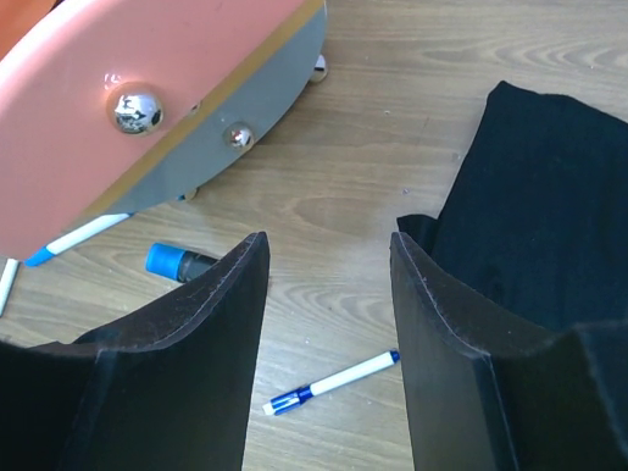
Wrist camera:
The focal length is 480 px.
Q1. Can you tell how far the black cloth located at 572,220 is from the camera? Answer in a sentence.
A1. The black cloth located at 572,220 sits 32.1 cm from the camera.

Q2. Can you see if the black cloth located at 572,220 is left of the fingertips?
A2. no

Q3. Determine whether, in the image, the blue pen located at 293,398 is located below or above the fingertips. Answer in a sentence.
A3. The blue pen located at 293,398 appears below the fingertips in the image.

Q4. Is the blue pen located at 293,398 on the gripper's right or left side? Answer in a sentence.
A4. From the hand's current position, the blue pen located at 293,398 is to the left.

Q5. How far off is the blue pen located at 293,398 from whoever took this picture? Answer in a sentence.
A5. The distance from the camera to the blue pen located at 293,398 comes out to 35.9 cm.

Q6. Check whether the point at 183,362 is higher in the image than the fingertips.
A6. No.

